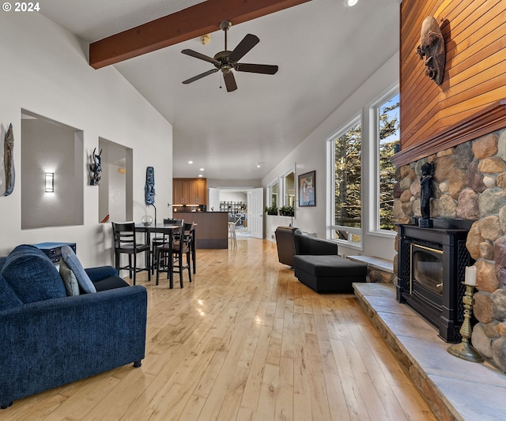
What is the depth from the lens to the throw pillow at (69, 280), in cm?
181.4
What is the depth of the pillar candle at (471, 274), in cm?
159.9
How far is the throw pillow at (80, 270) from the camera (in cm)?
190.9
